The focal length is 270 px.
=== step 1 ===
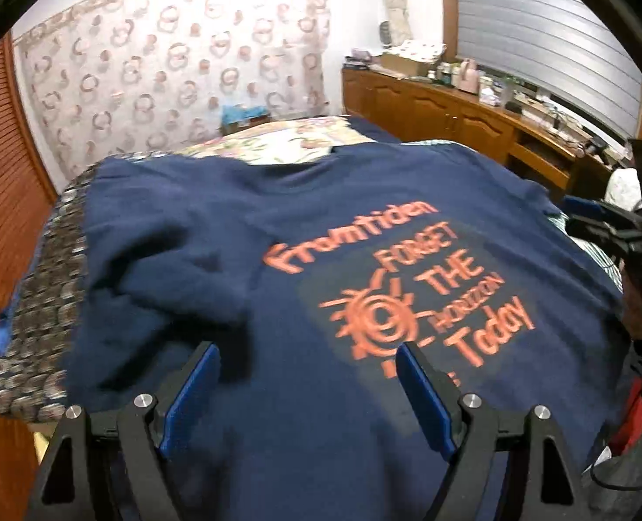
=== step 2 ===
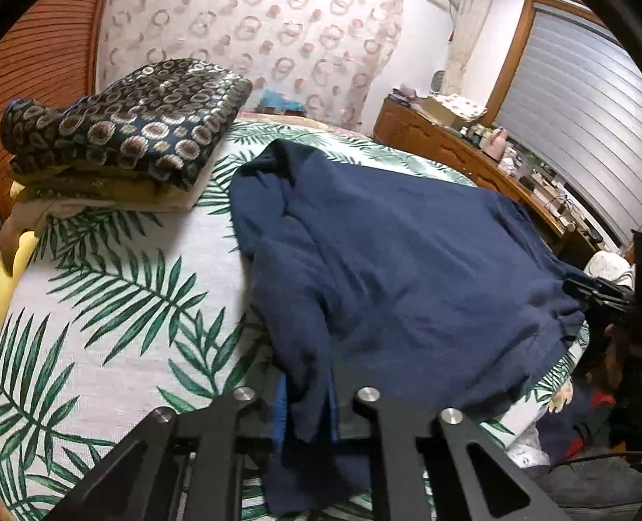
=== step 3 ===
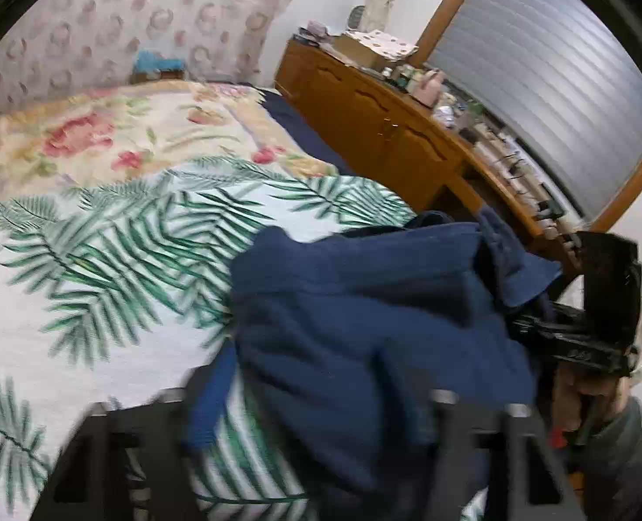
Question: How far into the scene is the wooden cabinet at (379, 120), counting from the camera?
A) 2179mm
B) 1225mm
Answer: B

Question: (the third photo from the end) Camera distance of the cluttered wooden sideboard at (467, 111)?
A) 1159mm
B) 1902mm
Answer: A

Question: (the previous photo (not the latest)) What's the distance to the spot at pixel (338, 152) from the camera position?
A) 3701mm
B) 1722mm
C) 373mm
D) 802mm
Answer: C

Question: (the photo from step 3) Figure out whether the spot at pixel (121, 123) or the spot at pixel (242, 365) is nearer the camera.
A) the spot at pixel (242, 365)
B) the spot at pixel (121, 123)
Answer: A

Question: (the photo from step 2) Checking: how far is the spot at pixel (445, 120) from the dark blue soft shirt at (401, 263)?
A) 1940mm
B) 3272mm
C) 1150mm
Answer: A

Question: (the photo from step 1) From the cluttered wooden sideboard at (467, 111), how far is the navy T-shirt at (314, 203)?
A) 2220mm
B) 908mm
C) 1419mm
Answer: C

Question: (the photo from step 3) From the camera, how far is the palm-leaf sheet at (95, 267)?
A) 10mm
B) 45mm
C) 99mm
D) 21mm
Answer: C

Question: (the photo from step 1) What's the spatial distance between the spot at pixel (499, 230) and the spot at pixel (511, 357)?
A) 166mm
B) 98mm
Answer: A

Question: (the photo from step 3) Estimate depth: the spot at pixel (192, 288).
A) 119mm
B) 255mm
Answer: A

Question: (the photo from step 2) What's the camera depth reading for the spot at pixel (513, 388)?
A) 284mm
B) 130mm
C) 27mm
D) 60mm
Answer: B

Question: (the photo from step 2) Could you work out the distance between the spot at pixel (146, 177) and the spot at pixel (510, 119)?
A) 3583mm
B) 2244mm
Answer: B

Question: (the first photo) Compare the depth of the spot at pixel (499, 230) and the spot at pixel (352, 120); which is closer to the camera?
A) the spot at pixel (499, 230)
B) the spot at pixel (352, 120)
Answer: A

